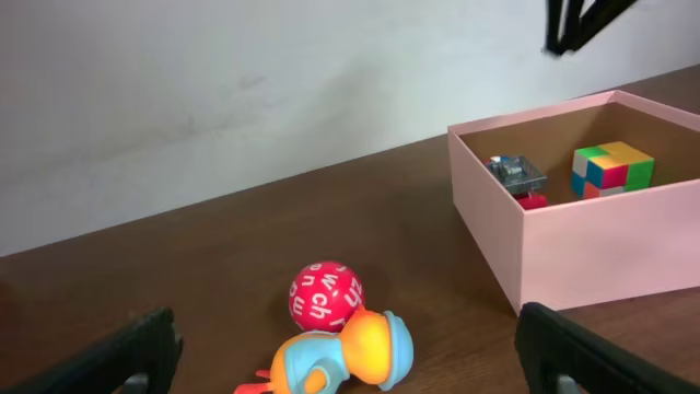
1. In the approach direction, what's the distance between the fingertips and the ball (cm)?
15.2 cm in the pointing direction.
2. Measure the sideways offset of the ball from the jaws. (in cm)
Probably 2.0 cm to the left.
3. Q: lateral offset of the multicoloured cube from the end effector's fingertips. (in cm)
Estimate: 25.5 cm to the right.
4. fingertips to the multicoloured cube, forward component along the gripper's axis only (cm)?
24.9 cm forward.
